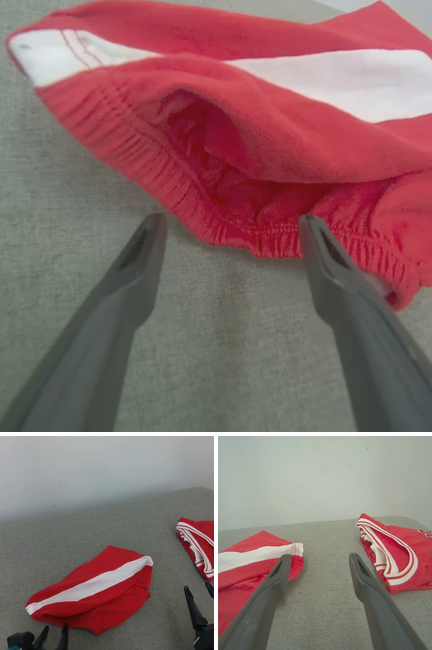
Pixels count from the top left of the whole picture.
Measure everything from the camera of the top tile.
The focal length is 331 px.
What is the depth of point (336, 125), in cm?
12.4
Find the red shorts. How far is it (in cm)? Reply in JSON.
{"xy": [302, 146], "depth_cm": 11.2}
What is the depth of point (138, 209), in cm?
13.8
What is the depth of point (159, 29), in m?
0.120
